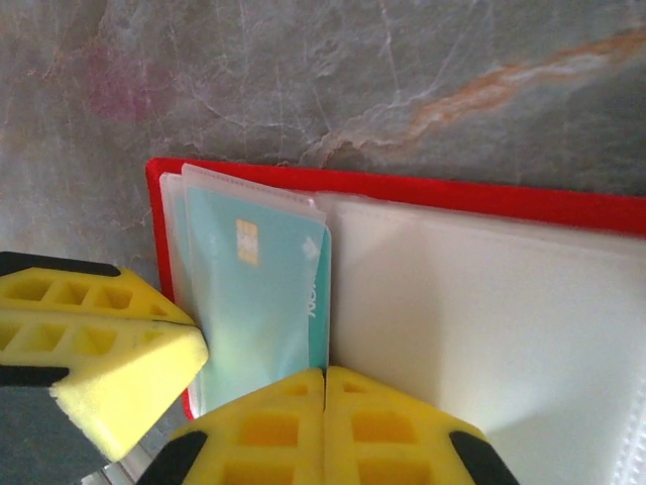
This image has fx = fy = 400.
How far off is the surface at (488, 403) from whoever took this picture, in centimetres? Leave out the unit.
7.2
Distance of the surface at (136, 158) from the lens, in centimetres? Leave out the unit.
15.3
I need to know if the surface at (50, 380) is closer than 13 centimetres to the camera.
Yes
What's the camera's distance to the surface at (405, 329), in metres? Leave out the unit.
0.080
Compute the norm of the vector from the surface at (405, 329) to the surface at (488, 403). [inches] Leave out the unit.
0.8
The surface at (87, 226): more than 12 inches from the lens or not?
No
